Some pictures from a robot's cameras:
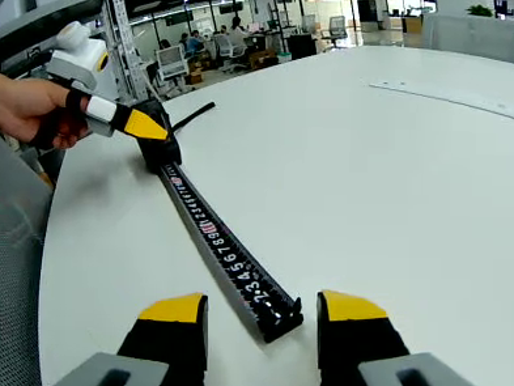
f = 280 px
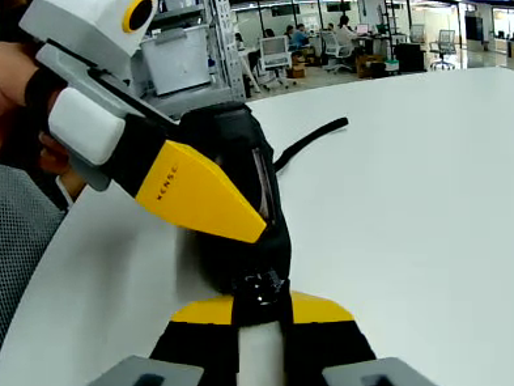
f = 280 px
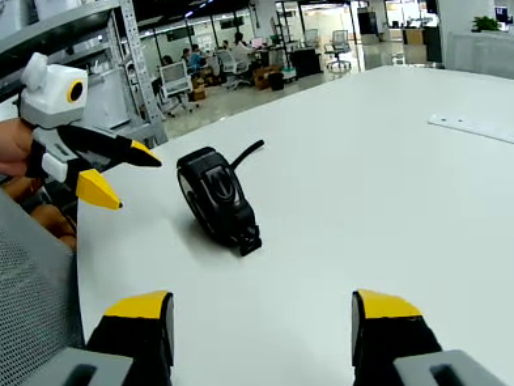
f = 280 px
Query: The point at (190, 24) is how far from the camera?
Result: Approx. 190 in.
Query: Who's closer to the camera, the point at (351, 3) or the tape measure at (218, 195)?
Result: The tape measure at (218, 195).
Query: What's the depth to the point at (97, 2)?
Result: Approx. 28 in.
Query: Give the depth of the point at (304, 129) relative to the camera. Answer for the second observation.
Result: Approx. 13 in.
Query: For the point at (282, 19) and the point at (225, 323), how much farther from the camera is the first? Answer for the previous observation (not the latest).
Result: Approx. 194 in.
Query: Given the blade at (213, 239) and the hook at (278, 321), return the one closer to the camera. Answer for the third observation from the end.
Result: The hook.
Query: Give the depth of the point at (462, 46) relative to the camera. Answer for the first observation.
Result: Approx. 27 in.
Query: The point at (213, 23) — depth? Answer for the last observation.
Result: Approx. 192 in.
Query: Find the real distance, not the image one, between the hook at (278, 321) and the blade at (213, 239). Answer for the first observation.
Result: Approx. 3 in.
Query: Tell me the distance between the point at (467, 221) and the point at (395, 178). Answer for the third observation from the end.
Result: Approx. 3 in.
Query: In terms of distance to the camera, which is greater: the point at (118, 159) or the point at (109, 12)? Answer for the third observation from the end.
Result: The point at (109, 12).
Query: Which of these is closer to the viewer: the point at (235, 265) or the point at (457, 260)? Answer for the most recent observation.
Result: The point at (457, 260).
